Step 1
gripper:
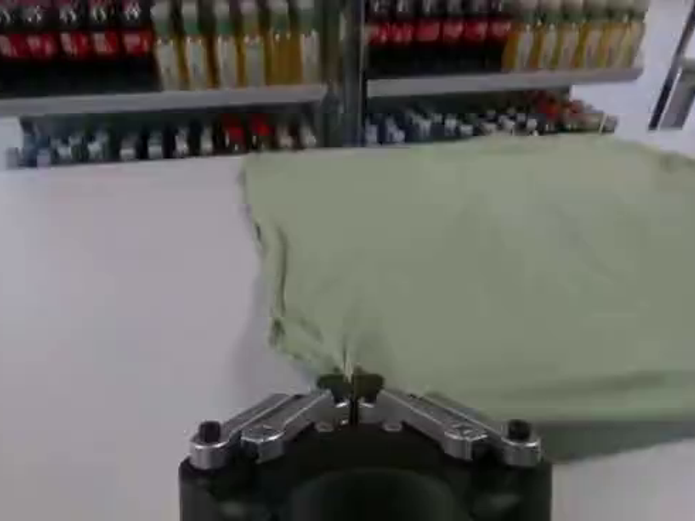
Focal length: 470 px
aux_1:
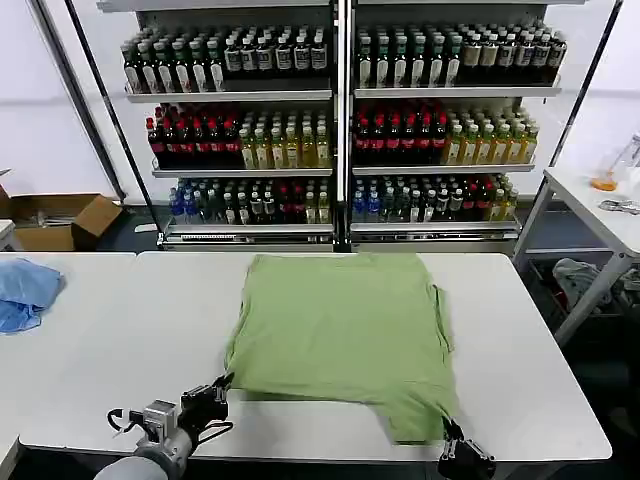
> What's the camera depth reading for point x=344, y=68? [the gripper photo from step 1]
116.9 centimeters
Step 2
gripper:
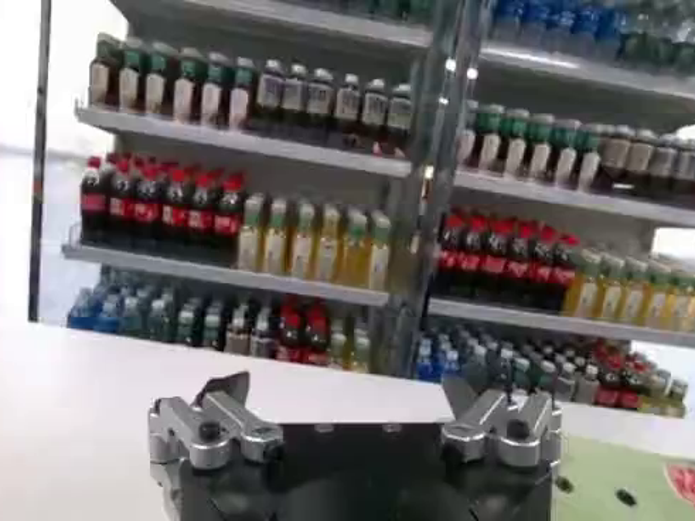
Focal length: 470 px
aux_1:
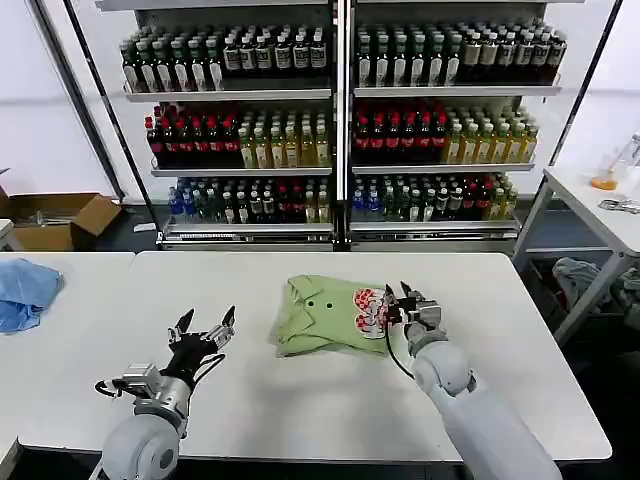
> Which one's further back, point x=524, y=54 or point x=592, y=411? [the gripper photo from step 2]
point x=524, y=54
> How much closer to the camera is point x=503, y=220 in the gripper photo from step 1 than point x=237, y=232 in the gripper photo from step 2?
79.8 centimeters
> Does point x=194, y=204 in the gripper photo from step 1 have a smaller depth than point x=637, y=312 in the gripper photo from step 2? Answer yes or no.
yes
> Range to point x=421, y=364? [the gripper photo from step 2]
135.7 centimeters
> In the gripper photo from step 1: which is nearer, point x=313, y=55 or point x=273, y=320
point x=273, y=320
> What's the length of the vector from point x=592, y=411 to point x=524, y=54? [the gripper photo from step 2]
105.8 centimeters
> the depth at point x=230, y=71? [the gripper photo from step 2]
123.6 centimeters
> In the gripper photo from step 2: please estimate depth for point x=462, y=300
133.8 centimeters
